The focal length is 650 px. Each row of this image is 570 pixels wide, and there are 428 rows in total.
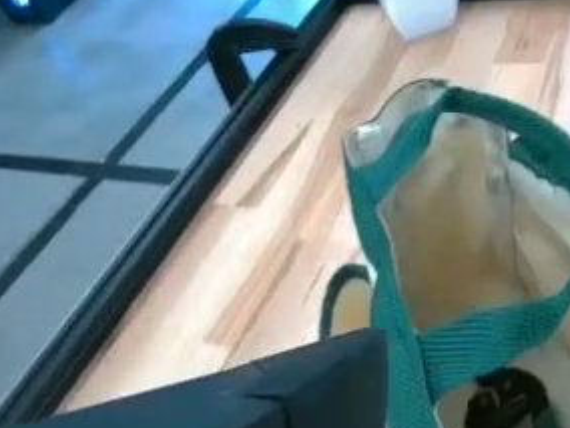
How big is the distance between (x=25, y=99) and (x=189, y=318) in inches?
104.43

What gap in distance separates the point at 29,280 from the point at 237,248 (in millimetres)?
1679

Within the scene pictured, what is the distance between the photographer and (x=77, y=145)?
2480 millimetres

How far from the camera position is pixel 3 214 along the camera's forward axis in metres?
2.319

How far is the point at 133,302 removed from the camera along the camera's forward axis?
48.2cm

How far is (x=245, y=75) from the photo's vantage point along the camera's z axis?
26.22 inches

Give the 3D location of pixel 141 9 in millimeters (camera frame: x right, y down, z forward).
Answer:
(-615, -915, 3170)

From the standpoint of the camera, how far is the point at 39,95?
9.367 ft

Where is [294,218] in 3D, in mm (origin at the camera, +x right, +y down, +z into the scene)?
(9, 3, 484)

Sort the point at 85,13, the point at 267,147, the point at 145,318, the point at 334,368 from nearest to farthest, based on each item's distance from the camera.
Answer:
1. the point at 334,368
2. the point at 145,318
3. the point at 267,147
4. the point at 85,13

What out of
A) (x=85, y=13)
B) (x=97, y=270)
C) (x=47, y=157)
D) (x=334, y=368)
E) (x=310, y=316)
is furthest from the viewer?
(x=85, y=13)

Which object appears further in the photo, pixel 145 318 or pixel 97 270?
pixel 97 270

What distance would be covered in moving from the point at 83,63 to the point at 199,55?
0.565 meters

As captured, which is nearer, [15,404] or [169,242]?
[15,404]

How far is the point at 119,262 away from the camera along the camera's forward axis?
0.490 meters

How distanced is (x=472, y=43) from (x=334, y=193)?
205 mm

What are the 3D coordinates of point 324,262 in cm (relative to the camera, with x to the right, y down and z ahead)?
(2.8, 3.3, 44.2)

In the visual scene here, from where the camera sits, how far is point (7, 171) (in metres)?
2.503

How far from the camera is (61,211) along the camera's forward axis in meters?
2.209

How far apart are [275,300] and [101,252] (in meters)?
1.642

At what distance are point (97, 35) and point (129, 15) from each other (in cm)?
17.4

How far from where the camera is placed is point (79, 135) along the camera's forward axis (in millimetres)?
2527

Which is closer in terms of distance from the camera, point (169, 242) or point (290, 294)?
point (290, 294)
